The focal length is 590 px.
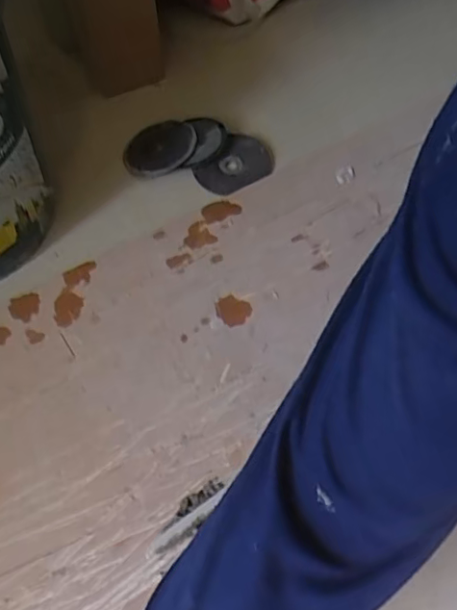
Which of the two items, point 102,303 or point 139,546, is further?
point 102,303

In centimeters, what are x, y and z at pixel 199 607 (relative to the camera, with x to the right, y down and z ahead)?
(-1.5, 15.5, 29.8)

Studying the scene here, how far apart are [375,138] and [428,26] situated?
382 mm

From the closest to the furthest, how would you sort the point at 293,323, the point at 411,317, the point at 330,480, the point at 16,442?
1. the point at 411,317
2. the point at 330,480
3. the point at 16,442
4. the point at 293,323

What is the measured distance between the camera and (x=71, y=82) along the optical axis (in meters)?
1.03

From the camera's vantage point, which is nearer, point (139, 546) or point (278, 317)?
point (139, 546)

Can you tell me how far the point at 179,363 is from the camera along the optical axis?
624 millimetres

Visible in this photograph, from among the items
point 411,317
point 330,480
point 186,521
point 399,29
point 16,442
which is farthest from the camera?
point 399,29

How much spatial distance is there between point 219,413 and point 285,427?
12.40 inches

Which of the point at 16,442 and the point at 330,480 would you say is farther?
the point at 16,442

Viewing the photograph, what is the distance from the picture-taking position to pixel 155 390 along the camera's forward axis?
608 mm

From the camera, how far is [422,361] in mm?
227

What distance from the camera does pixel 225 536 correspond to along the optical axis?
296 mm

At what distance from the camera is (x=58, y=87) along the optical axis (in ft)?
3.36

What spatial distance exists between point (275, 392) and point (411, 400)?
38.2 centimetres

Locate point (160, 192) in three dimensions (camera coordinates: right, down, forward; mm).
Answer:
(-91, -149, 779)

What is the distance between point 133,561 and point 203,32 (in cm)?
76.9

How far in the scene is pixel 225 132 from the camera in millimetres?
798

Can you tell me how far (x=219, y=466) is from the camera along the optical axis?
56.5 cm

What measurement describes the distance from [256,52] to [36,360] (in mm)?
624

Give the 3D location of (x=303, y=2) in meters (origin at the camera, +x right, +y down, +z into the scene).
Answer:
(0.120, -0.484, 0.945)

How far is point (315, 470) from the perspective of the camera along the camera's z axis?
0.893 feet

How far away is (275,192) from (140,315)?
23.9 cm
